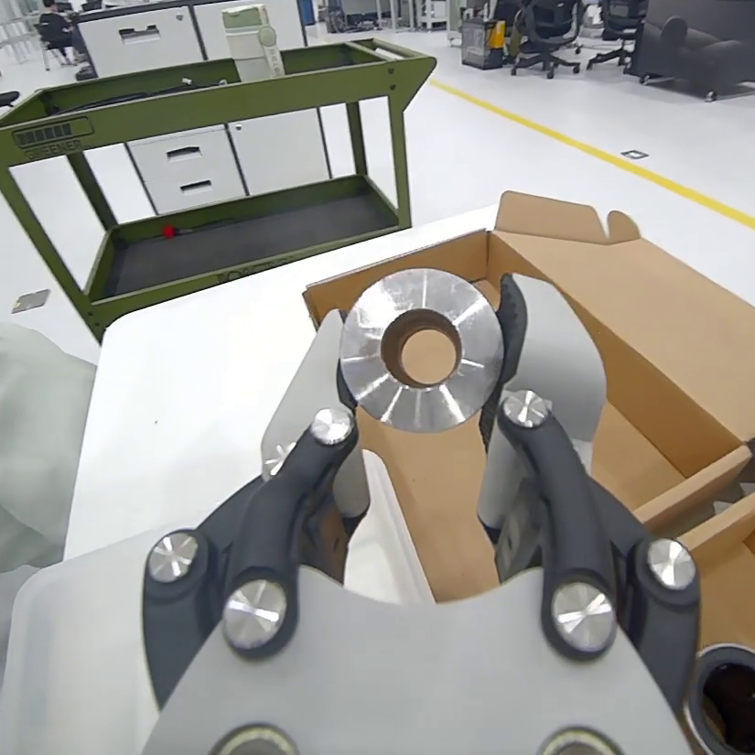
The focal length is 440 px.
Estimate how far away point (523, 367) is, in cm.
9.9
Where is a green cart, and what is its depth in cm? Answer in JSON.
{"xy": [167, 256], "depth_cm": 97.7}
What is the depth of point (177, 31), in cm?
137.3
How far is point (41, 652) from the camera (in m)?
0.200
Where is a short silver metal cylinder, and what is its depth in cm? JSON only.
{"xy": [370, 373], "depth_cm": 10.4}
